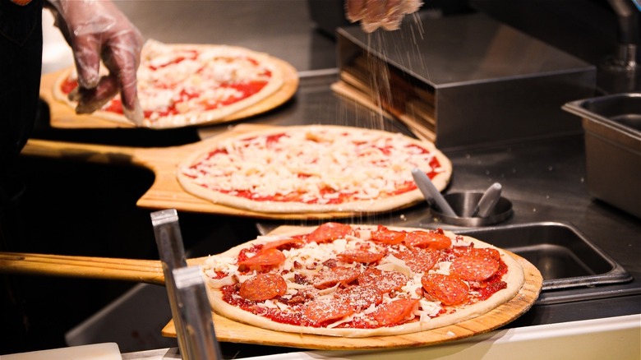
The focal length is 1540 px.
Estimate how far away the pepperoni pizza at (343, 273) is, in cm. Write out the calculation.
Edge pixels: (203, 277), (523, 277)
Actual size: about 30.7 cm
Apparent size = 523 - 203 = 320 px
Distance from the camera = focal length * actual size / apparent size = 1540 * 30.7 / 320 = 147.7 cm
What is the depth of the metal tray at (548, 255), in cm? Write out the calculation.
Edge pixels: (461, 232), (632, 279)
Actual size: about 18.6 cm
Apparent size = sqrt((632 - 461)^2 + (279 - 232)^2) = 177 px
Distance from the camera = focal length * actual size / apparent size = 1540 * 18.6 / 177 = 161.8 cm
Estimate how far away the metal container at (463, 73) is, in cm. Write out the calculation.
Edge pixels: (338, 93), (595, 67)
Actual size: about 31.7 cm
Apparent size = sqrt((595 - 338)^2 + (93 - 67)^2) = 258 px
Distance from the camera = focal length * actual size / apparent size = 1540 * 31.7 / 258 = 189.2 cm
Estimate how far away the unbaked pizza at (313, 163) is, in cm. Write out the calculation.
Edge pixels: (177, 170), (451, 168)
Actual size: about 32.1 cm
Apparent size = sqrt((451 - 177)^2 + (170 - 168)^2) = 274 px
Distance from the camera = focal length * actual size / apparent size = 1540 * 32.1 / 274 = 180.4 cm
